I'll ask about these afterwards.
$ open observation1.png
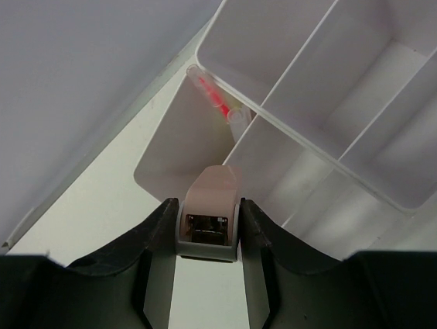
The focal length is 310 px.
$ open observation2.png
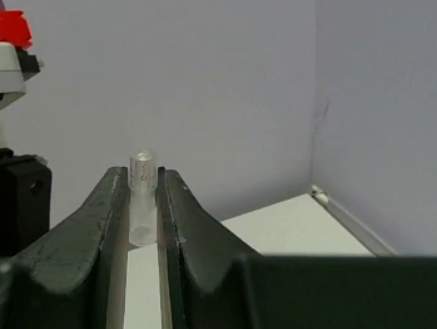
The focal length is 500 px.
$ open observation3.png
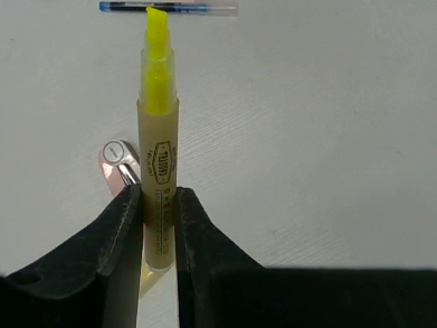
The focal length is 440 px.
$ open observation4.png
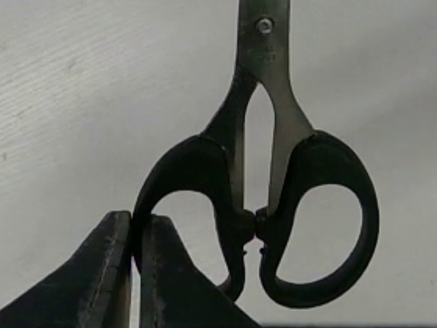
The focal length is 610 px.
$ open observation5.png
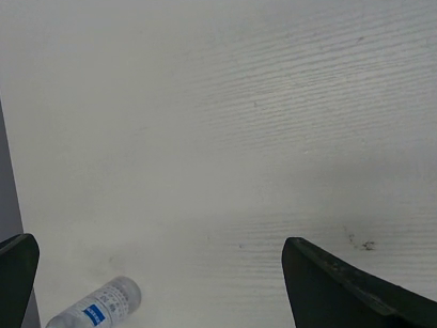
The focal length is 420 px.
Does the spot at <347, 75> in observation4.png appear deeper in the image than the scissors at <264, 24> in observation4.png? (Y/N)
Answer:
Y
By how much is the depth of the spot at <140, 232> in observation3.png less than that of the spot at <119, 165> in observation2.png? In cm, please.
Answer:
65.4
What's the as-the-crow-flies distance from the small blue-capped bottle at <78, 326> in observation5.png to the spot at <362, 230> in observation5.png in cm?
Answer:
19.5
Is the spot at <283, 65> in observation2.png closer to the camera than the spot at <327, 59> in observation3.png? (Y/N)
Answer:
N
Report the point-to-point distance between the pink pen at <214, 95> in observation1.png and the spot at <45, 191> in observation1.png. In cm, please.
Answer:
51.9
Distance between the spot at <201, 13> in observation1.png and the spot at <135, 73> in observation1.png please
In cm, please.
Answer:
11.8
